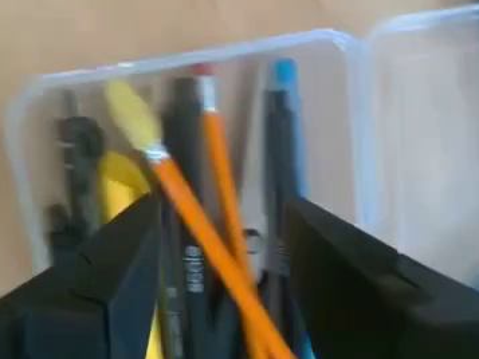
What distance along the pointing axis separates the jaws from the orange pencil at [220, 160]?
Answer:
~5.1 centimetres.
